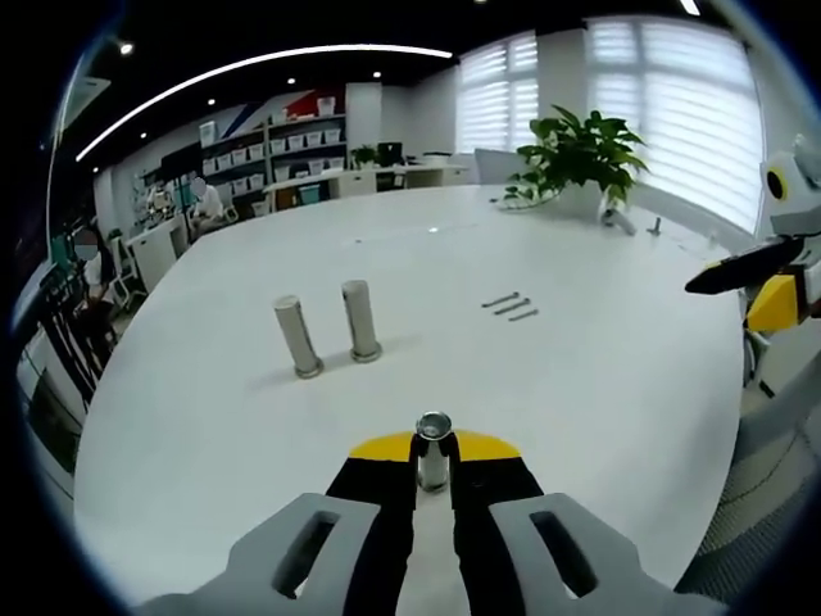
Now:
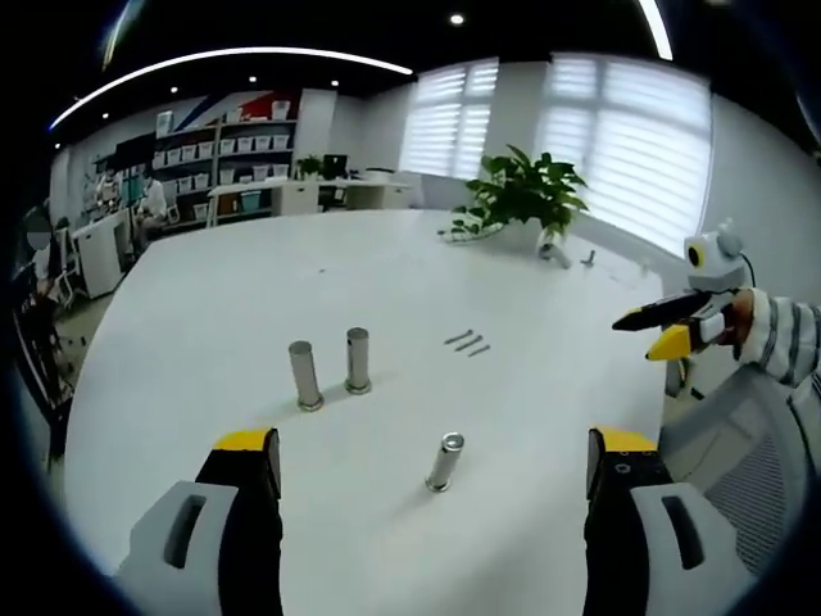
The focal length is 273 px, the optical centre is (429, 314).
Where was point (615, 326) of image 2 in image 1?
[688, 287]
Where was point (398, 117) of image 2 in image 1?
[447, 101]
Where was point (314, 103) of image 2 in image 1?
[360, 96]
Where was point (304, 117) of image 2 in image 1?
[352, 110]
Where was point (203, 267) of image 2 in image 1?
[242, 251]
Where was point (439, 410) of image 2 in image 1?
[459, 383]
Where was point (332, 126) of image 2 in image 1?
[382, 116]
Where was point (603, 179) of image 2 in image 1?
[659, 145]
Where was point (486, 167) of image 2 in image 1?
[536, 132]
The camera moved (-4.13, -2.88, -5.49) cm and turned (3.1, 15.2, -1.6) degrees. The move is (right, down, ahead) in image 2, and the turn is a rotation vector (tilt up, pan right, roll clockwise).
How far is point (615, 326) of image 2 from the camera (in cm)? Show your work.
Same point in image 1: (688, 287)
Lens distortion: too large to triangulate
Depth ≈ 29.3 cm
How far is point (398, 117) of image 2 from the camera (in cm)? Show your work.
Same point in image 1: (447, 101)
Lens distortion: too large to triangulate
Depth ≈ 379.9 cm
